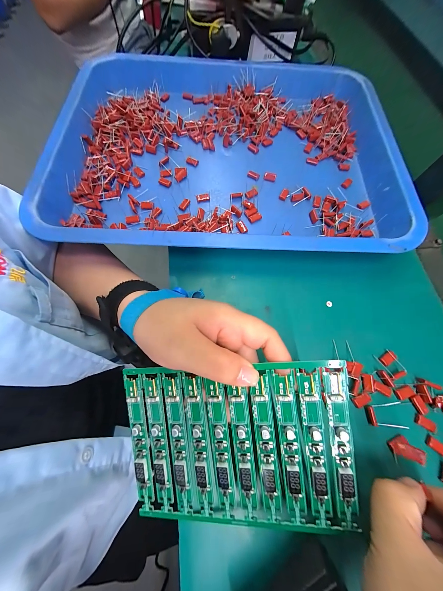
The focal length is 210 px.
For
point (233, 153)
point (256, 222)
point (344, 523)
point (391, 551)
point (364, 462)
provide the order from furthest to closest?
point (233, 153) > point (256, 222) > point (364, 462) > point (344, 523) > point (391, 551)

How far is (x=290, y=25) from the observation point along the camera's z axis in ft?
1.083

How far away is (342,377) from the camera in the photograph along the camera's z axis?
138 millimetres

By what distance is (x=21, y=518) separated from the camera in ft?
0.414

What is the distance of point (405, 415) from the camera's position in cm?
19.3

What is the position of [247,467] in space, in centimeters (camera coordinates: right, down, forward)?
(1.8, 12.4, 14.9)

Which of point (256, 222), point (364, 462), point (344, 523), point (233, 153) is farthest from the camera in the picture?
point (233, 153)

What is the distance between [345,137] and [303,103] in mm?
96

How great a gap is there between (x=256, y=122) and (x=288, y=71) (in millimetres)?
114

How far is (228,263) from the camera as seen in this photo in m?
0.242

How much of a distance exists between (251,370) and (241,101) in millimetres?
390

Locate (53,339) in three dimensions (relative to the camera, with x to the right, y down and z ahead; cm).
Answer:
(-12.5, 3.3, 15.4)

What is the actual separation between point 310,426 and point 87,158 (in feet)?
1.258

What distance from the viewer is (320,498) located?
141mm

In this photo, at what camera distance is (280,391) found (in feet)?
0.479

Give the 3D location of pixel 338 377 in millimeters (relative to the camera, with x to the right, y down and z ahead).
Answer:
(78, 55, 138)

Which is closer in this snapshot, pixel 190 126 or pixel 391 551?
pixel 391 551

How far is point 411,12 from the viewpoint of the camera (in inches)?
24.23

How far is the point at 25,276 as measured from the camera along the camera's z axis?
0.544 feet

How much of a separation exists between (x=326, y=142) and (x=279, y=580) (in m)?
0.467

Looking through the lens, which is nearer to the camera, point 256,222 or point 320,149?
point 256,222

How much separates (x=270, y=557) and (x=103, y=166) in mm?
423

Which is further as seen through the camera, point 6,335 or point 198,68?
point 198,68
